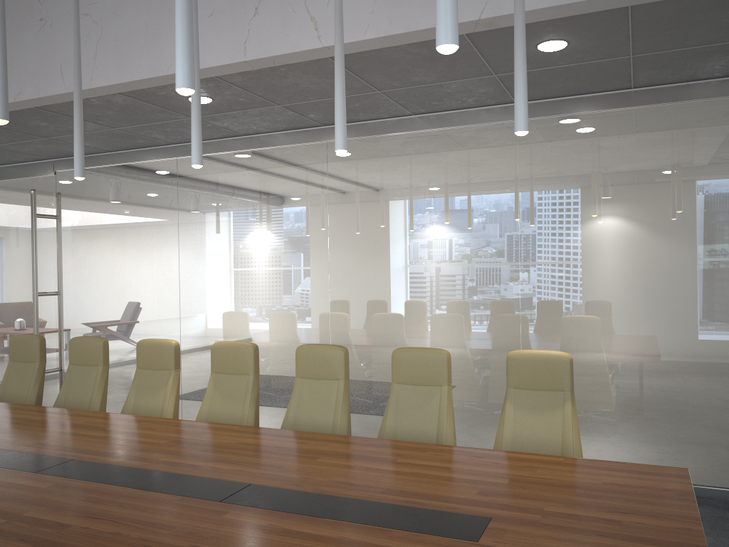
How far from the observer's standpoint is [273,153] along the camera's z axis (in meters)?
6.98

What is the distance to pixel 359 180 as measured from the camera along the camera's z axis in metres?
6.58

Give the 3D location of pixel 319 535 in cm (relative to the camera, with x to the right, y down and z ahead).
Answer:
(-18, 106, 255)

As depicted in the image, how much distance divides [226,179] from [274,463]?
4.42 m

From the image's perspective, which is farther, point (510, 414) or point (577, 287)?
point (577, 287)

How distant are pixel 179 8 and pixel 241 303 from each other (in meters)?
5.09

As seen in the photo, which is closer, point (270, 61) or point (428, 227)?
point (270, 61)

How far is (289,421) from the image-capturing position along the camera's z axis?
15.6 ft

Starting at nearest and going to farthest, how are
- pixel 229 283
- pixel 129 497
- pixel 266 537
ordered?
pixel 266 537, pixel 129 497, pixel 229 283

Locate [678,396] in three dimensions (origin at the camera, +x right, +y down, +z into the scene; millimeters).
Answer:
(2691, 1051, 5405)

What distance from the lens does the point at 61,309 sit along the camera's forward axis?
8301mm

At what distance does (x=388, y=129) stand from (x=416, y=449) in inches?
144

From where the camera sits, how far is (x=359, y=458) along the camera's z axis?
141 inches

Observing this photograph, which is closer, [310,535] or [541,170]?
[310,535]

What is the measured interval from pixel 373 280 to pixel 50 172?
4819 mm

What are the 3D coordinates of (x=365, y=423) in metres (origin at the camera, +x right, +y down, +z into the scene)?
(0.01, 1.56, 6.58)

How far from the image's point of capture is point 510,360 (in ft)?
14.1

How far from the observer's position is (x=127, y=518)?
2757 mm

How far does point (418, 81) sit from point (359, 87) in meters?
0.50

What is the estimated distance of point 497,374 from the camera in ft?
19.8

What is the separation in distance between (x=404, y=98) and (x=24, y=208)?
579cm

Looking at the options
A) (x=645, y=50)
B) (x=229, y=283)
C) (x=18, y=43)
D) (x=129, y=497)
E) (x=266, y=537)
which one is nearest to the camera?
(x=266, y=537)

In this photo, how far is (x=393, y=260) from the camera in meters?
6.43
